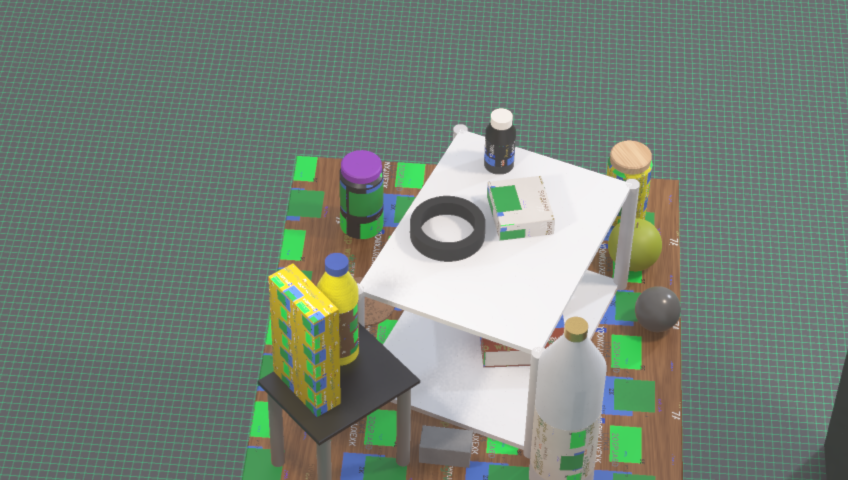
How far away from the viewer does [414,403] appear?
2943mm

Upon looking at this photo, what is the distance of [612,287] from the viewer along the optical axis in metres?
3.103

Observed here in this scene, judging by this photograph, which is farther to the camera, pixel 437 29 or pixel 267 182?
pixel 437 29

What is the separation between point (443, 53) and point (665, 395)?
163.1 centimetres

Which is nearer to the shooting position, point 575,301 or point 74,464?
point 575,301

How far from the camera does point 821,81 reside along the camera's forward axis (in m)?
4.409

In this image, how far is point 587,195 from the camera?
2.950m

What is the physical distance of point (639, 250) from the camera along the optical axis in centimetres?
308.7

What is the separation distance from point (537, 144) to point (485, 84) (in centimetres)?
20.7

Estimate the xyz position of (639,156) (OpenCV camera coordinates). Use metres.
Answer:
(0.321, -0.124, 3.121)

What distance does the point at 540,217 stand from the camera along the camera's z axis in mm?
2876

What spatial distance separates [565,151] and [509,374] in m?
1.329

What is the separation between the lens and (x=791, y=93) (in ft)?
14.373

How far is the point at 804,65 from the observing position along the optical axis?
4.443 meters

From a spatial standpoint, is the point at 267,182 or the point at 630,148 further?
the point at 267,182

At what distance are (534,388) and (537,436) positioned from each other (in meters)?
0.064

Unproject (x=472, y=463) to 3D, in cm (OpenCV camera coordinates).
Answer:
(6.7, 30.7, 288.2)
